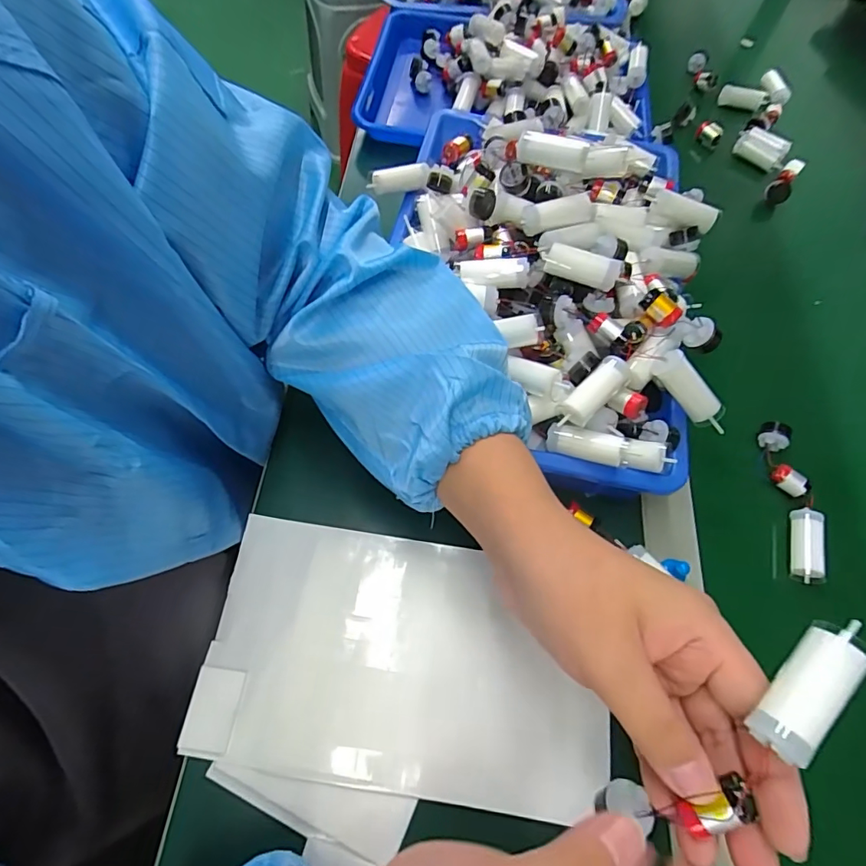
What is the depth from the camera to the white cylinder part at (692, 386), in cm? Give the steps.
Opposite edges: (658, 360), (723, 431)
Actual span across the line of sight ≈ 6.2 cm
Span in the image = √((723 - 658)² + (431 - 360)²) = 96 px
Focal length ≈ 490 px
Depth = focal length × actual span / span in the image = 490 × 6.2 / 96 = 31.6 cm
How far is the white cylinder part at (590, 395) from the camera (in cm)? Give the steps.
Opposite edges: (623, 361), (563, 422)
Actual span across the line of sight ≈ 5.6 cm
Span in the image = √((623 - 563)² + (422 - 361)²) = 86 px
Depth = focal length × actual span / span in the image = 490 × 5.6 / 86 = 31.9 cm
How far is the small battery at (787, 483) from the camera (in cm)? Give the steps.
Opposite edges: (772, 469), (807, 494)
Actual span across the line of sight ≈ 3.5 cm
Span in the image = √((807 - 772)² + (494 - 469)²) = 43 px
Depth = focal length × actual span / span in the image = 490 × 3.5 / 43 = 39.9 cm
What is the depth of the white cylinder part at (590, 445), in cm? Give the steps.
Opposite edges: (546, 436), (622, 453)
Actual span across the line of sight ≈ 5.1 cm
Span in the image = √((622 - 546)² + (453 - 436)²) = 78 px
Depth = focal length × actual span / span in the image = 490 × 5.1 / 78 = 32.0 cm
